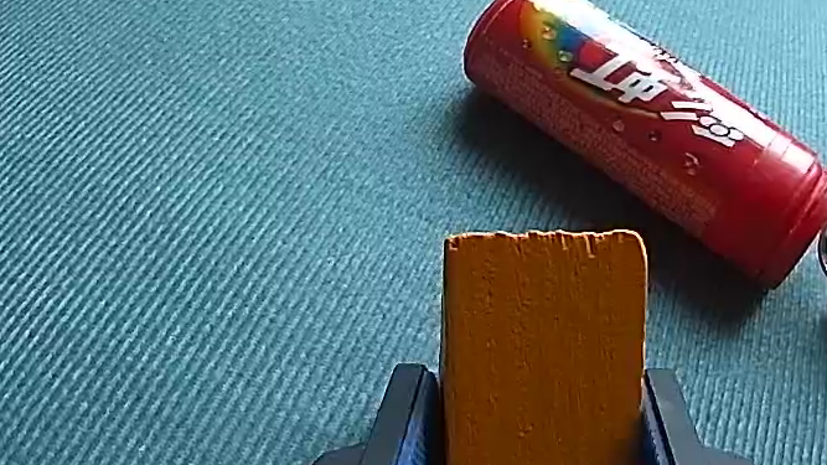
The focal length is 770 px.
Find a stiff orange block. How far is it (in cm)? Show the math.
Pixel: (543, 413)
Endpoints: (443, 416), (641, 416)
Size in pixels = 641 - 443 = 198 px
Actual size ≈ 2.9 cm
Distance = focal length × actual size / size in pixels = 770 × 2.9 / 198 = 11.3 cm
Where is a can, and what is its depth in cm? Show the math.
Pixel: (651, 128)
Endpoints: (486, 8), (814, 237)
Size in pixels = √((814 - 486)² + (237 - 8)²) = 400 px
Actual size ≈ 8.9 cm
Distance = focal length × actual size / size in pixels = 770 × 8.9 / 400 = 17.1 cm
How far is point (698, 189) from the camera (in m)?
0.158
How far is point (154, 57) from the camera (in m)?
0.170
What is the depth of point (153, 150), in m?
0.152
